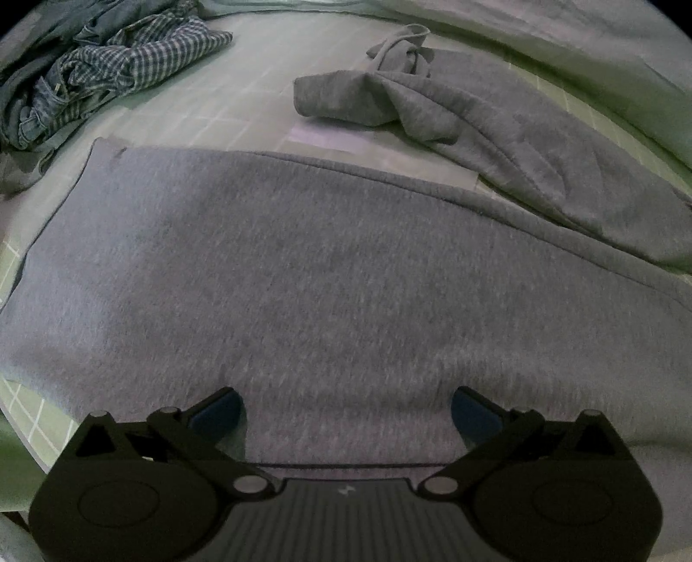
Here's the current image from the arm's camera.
(1) Please report the distance between the lens and the grey sweatpants at pixel <328, 281>.
Solution: 167 mm
(2) depth of the spot at pixel <444, 380>
Solution: 153 mm
(3) Is the distance from the camera to the spot at pixel <519, 330> greater than the distance to the spot at pixel <322, 116>?
Solution: No
(4) which is nearer, the spot at pixel <128, 230> or the spot at pixel <164, 74>
Solution: The spot at pixel <128, 230>
(5) I'd like to know the distance between the grey sweatpants at pixel <328, 281> and the spot at pixel <353, 285>.
Solution: 13 mm
(6) What distance separates the spot at pixel <333, 189> from the camera?
Solution: 186 mm
(7) Depth to the spot at pixel <353, 285>, please.
Solution: 167 mm
